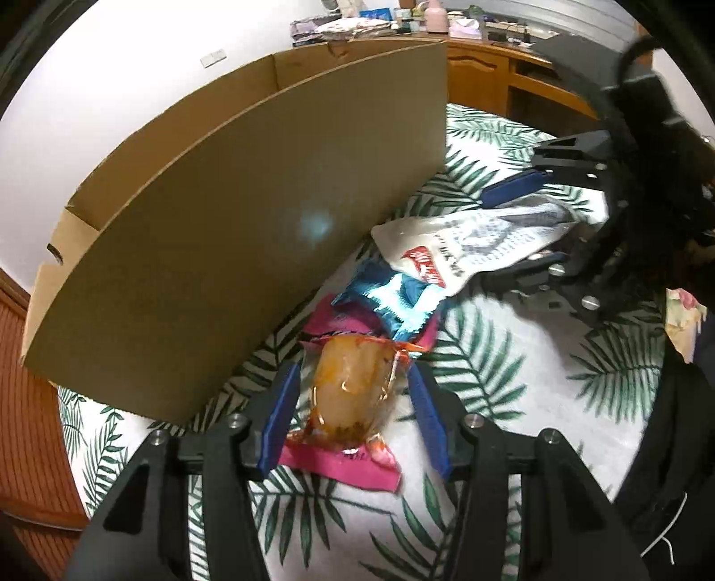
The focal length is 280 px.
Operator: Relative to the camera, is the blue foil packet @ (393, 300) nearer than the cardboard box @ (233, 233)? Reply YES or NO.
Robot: NO
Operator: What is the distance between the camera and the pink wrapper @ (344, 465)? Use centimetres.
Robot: It's roughly 11.8cm from the lens.
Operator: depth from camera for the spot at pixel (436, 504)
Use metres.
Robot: I'd estimate 0.104m.
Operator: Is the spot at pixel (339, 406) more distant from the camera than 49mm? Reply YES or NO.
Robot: YES
